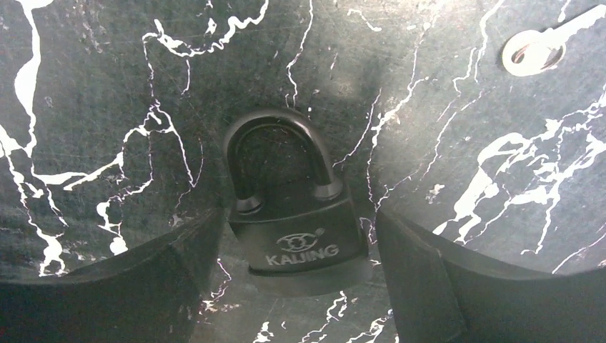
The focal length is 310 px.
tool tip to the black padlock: 0.028 m
